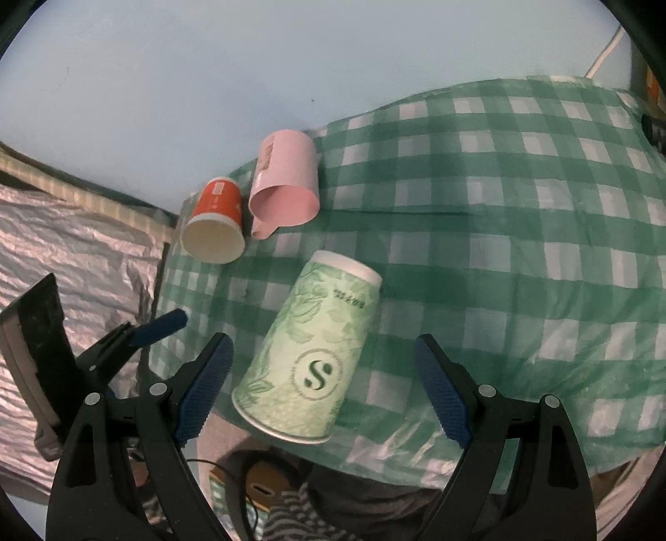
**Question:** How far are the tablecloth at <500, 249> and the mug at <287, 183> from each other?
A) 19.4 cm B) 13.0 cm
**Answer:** A)

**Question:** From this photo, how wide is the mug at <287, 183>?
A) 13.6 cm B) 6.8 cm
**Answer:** B)

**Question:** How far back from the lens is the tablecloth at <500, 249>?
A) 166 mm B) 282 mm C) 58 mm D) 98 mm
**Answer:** A)

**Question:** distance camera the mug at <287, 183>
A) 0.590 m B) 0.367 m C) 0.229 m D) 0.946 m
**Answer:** C)

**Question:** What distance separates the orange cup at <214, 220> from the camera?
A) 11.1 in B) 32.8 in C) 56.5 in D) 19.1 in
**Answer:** A)

